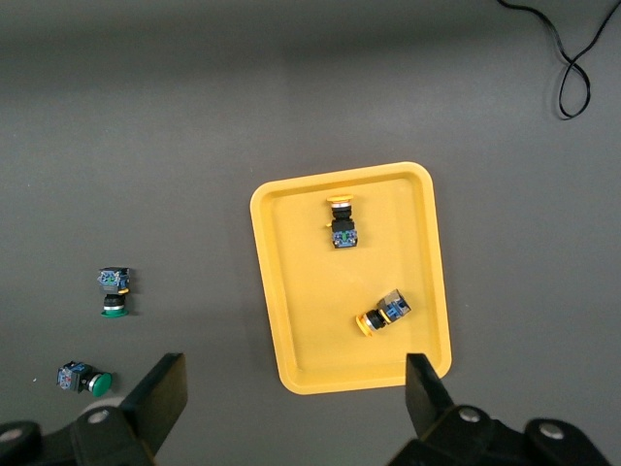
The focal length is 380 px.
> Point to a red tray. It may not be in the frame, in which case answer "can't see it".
can't see it
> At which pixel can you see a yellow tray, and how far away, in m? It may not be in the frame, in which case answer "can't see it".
[262, 252], 0.562 meters
